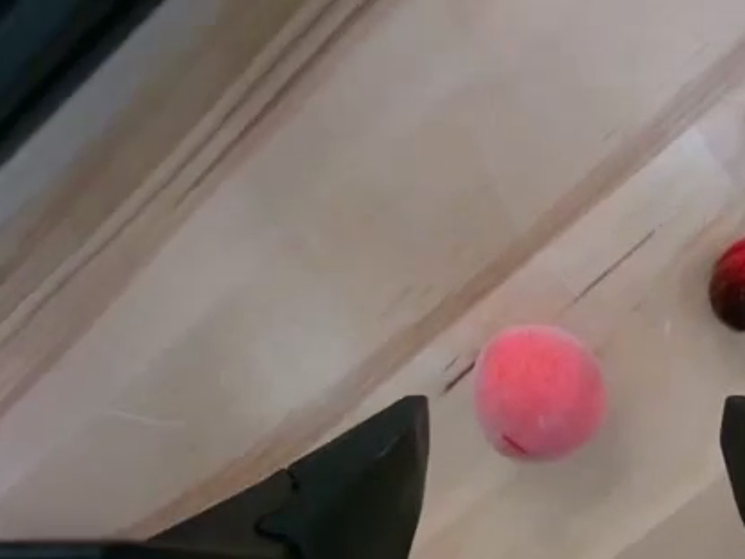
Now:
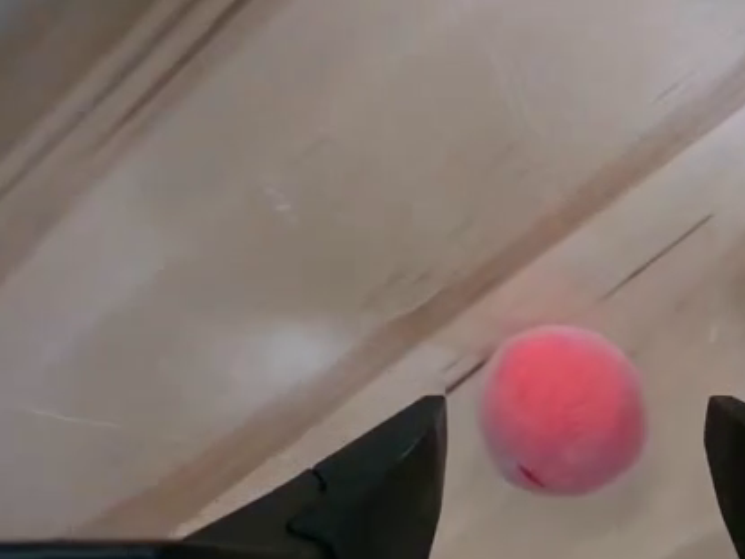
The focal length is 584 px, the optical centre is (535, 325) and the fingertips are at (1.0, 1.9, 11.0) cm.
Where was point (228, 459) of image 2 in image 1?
[270, 451]
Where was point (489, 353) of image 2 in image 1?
[479, 350]
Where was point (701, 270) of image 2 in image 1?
[649, 276]
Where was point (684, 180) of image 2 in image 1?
[627, 206]
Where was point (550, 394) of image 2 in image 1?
[528, 382]
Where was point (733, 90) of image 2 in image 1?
[660, 133]
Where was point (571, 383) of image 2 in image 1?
[545, 372]
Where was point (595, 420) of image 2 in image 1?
[565, 401]
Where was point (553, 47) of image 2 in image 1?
[517, 109]
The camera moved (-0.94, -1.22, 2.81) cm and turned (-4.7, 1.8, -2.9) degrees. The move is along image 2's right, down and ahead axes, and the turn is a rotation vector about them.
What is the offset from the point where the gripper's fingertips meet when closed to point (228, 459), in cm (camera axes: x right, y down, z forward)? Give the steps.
Match in image 1: (270, 451)
Lens distortion: small
Without the rotation = (270, 451) rotated by (4.7, -1.8, 2.9) degrees = (246, 389)
Disparity in y = 389 − 459 = -70 px
Pixels from centre = 389 − 325 = 64 px
Depth = (focal length × move down − pixels from centre × move ahead) ÷ disparity = (584 × (-1.22) − 64 × 2.81) ÷ (-70) = (-712.48 − 179.84) ÷ (-70) = -892.32 ÷ (-70) = 12.7 cm
Right of the camera = (x − centre x) × depth ÷ focal length = (228 − 535) × 12.7 ÷ 584 = -6.7 cm
Down from the camera = (y − centre y) × depth ÷ focal length = (459 − 325) × 12.7 ÷ 584 = 2.9 cm
Offset = (right, down, depth) − fingertips = (-6.7, 2.9, 12.7) − (1.0, 1.9, 11.0) = (-7.7, 1.0, 1.7) cm
Between the fingers? no
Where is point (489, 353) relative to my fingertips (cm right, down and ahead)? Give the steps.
Match in image 1: (479, 350)
Lens distortion: small
Without the rotation = (479, 350) rotated by (4.7, -1.8, 2.9) degrees = (460, 299)
Disparity in y = 299 − 353 = -54 px
Pixels from centre = 299 − 325 = -26 px
Depth = (focal length × move down − pixels from centre × move ahead) ÷ disparity = (584 × (-1.22) − (-26) × 2.81) ÷ (-54) = (-712.48 − (-73.06)) ÷ (-54) = -639.42 ÷ (-54) = 11.8 cm
Right of the camera = (x − centre x) × depth ÷ focal length = (489 − 535) × 11.8 ÷ 584 = -0.9 cm
Down from the camera = (y − centre y) × depth ÷ focal length = (353 − 325) × 11.8 ÷ 584 = 0.6 cm
Offset = (right, down, depth) − fingertips = (-0.9, 0.6, 11.8) − (1.0, 1.9, 11.0) = (-1.9, -1.3, 0.8) cm
Between the fingers? maybe
